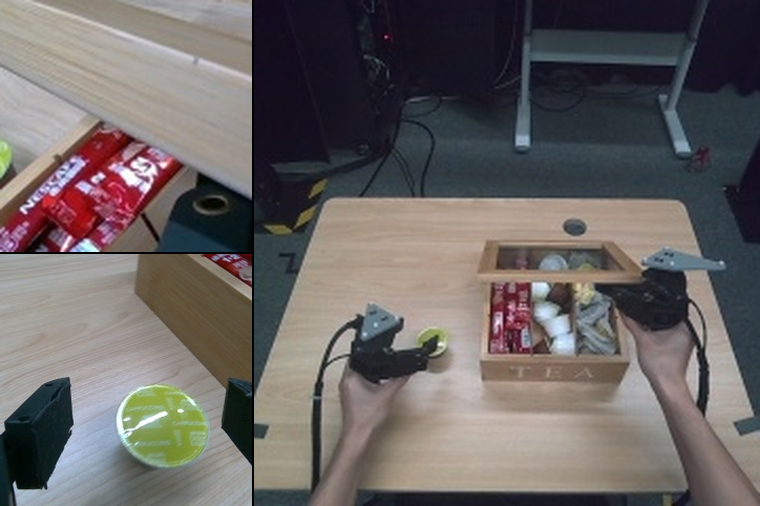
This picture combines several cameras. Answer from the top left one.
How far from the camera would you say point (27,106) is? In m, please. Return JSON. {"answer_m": 0.452}
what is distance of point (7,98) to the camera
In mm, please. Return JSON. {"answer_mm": 473}
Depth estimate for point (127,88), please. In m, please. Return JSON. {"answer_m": 0.078}
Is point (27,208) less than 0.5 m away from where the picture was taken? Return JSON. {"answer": true}
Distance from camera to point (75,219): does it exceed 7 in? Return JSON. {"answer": true}
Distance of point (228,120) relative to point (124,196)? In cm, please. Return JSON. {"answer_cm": 16.8}
